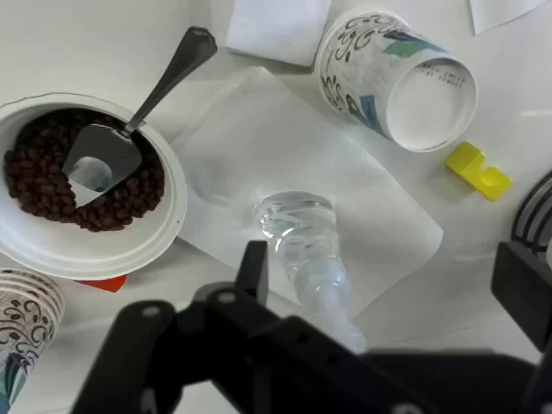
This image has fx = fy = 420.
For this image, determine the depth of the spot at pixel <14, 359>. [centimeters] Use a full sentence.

In this image, the depth of the spot at pixel <14, 359> is roughly 35.8 cm.

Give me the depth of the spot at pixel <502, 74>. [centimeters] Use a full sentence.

In camera coordinates, the spot at pixel <502, 74> has a depth of 39.4 cm.

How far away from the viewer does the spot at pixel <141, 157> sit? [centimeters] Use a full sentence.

The distance from the camera to the spot at pixel <141, 157> is 34.6 cm.

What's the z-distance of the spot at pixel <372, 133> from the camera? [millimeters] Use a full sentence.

Looking through the camera, the spot at pixel <372, 133> is about 402 mm away.

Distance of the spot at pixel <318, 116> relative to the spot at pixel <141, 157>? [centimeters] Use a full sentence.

distance from the spot at pixel <141, 157> to the spot at pixel <318, 116> is roughly 15.6 cm

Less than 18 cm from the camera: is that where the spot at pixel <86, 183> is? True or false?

false

